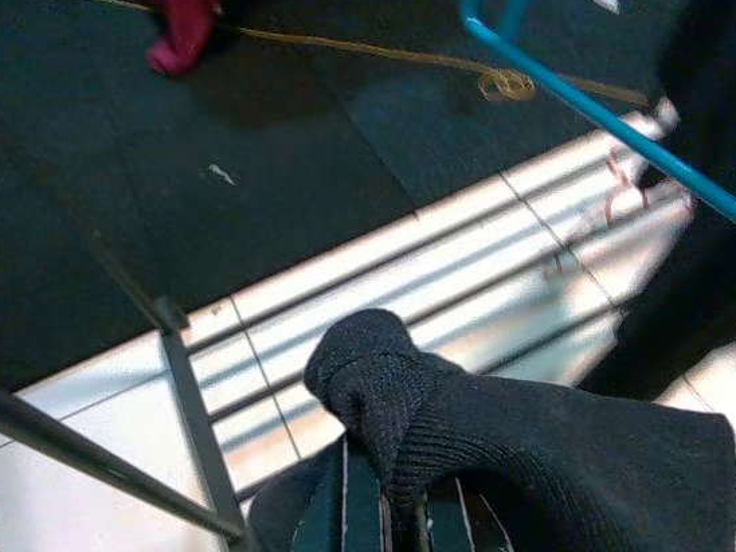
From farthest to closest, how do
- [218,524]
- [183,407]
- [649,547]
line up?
[183,407] > [218,524] > [649,547]

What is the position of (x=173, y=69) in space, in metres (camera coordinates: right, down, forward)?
(-0.442, -0.469, 1.227)

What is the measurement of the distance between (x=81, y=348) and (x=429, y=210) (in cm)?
65.8

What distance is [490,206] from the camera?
1.02 meters

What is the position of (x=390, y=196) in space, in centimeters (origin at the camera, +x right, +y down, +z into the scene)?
(4.0, -14.7, 102.6)

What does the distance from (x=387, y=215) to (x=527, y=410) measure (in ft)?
3.02

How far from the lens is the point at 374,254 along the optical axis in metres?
0.97

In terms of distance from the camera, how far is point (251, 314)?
0.93 m

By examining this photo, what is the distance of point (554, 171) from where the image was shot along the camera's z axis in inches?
41.40

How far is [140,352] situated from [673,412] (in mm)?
912

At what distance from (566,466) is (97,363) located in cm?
95.4

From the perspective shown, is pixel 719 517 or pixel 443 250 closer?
pixel 719 517

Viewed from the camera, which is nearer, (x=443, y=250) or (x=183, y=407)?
(x=183, y=407)

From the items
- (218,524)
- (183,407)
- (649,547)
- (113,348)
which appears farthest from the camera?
(113,348)

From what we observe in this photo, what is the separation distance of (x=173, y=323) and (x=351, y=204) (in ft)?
1.32

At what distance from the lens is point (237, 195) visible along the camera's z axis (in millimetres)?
1045

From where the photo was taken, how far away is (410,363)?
0.317ft

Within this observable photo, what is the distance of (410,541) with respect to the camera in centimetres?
7.5

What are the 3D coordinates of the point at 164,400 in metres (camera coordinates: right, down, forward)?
(-0.332, 0.205, 0.863)

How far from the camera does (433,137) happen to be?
1.09 m

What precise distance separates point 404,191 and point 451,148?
0.14 meters

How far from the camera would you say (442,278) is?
3.116 feet

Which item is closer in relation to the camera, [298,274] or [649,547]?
[649,547]
